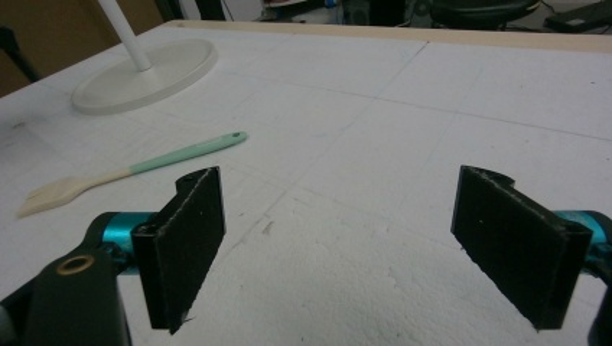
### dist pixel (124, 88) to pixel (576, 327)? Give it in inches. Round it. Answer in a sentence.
The actual distance between pixel (124, 88) and pixel (576, 327) is close to 19 in.

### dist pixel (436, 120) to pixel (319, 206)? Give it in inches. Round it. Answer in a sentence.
The actual distance between pixel (436, 120) and pixel (319, 206) is close to 5 in.

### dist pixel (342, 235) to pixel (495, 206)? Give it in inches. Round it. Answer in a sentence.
The actual distance between pixel (342, 235) and pixel (495, 206) is close to 4 in.

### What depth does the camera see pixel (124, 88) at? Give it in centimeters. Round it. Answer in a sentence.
From the lens, pixel (124, 88) is about 41 cm away.

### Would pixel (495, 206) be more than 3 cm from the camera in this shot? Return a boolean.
True

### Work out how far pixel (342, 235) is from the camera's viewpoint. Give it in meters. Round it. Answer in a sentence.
Relative to the camera, pixel (342, 235) sits at a depth of 0.18 m.

